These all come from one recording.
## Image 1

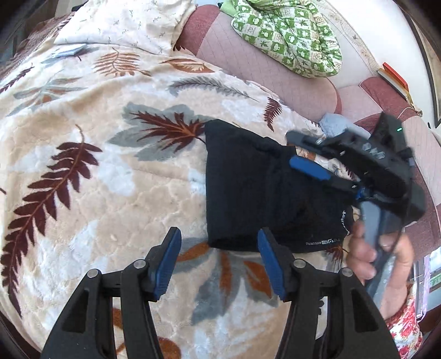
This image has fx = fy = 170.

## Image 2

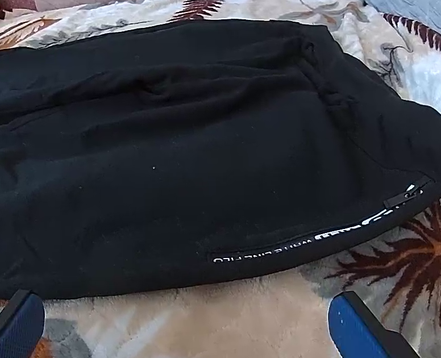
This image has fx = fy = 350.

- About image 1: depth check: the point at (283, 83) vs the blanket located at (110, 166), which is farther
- the point at (283, 83)
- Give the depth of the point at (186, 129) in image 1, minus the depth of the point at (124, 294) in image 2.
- 7.3 centimetres
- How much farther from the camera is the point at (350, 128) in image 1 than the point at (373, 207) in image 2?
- 30.5 centimetres
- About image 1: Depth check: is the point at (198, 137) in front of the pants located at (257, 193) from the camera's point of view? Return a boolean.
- false
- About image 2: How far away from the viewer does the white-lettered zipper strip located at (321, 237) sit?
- around 18.1 centimetres
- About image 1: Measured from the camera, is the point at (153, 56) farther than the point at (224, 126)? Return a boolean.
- true
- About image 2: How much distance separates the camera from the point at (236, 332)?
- around 15.6 centimetres
